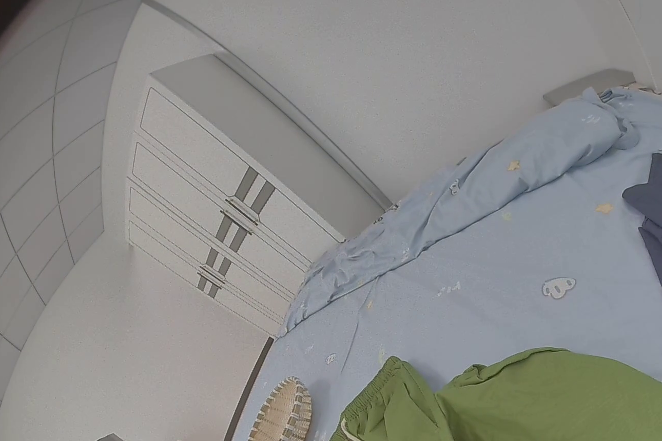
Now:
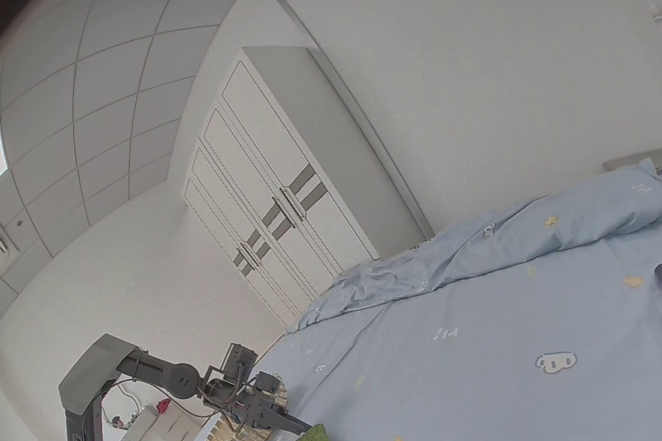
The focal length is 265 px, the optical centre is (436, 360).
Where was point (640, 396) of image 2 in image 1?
[635, 303]
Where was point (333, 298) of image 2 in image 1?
[315, 290]
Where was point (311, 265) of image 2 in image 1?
[278, 266]
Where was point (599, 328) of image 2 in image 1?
[586, 255]
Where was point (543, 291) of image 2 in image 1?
[526, 232]
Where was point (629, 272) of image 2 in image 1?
[599, 200]
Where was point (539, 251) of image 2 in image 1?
[510, 196]
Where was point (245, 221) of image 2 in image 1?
[198, 243]
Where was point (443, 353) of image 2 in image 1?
[452, 309]
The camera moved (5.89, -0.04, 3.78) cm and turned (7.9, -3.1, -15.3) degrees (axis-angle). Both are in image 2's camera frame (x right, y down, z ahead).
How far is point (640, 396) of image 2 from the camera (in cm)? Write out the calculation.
In image 1: (635, 303)
Lens distortion: too large to triangulate
Depth ≈ 22.7 cm
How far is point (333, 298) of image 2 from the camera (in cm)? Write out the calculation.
In image 1: (315, 290)
Lens distortion: too large to triangulate
Depth ≈ 104.3 cm
